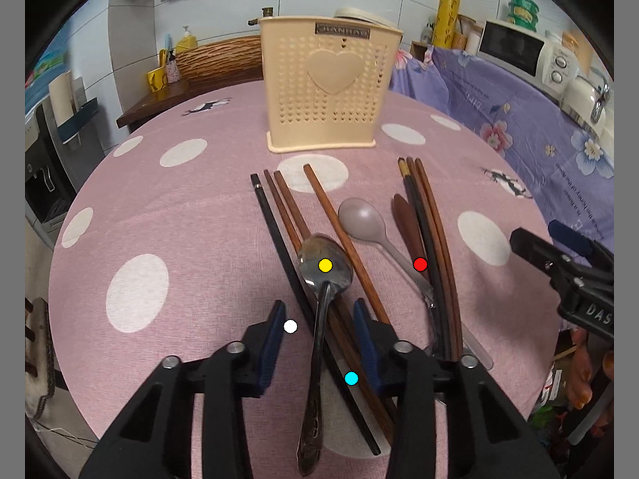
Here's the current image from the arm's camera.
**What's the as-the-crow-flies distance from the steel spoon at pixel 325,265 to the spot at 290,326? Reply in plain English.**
It comes to 4.3 cm.

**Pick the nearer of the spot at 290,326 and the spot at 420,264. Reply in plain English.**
Going with the spot at 290,326.

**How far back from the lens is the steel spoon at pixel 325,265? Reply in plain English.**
Around 13.6 cm.

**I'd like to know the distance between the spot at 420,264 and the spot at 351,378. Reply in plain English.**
Roughly 9.0 cm.

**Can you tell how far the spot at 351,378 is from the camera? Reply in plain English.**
Approximately 11.2 cm.

